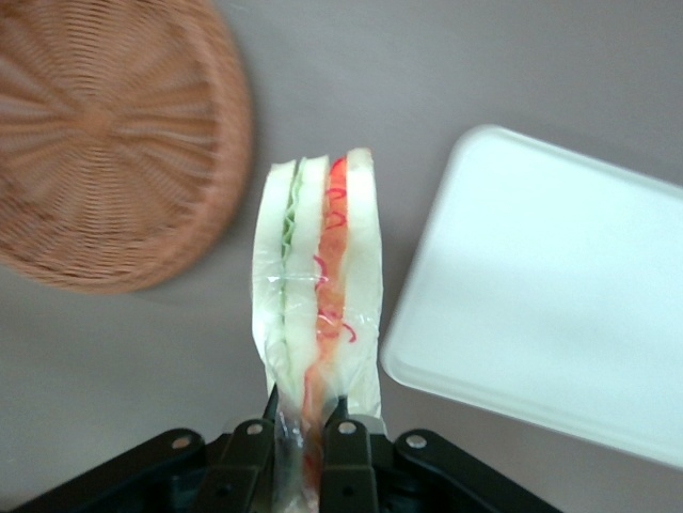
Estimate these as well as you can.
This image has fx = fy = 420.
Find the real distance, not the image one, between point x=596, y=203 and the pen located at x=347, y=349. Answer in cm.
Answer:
not visible
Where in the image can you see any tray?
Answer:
x=555, y=289
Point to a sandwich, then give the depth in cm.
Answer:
x=319, y=310, 14.2 centimeters
